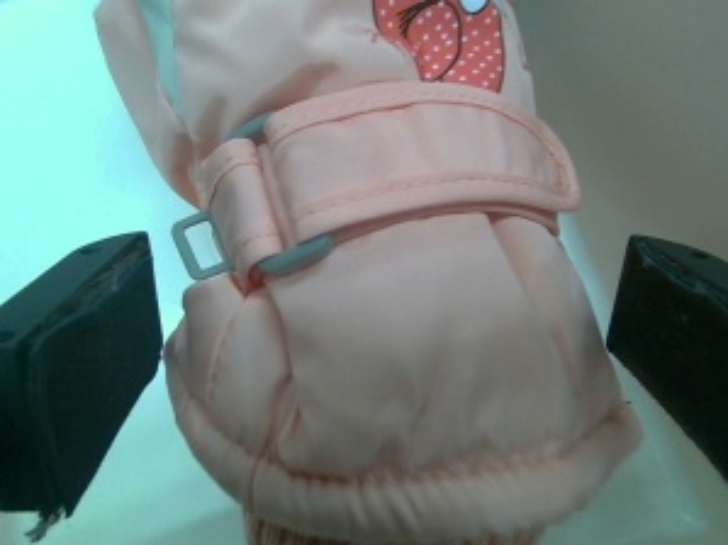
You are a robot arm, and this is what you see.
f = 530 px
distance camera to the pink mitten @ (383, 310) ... 77 mm.
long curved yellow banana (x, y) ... Long curved yellow banana not found.
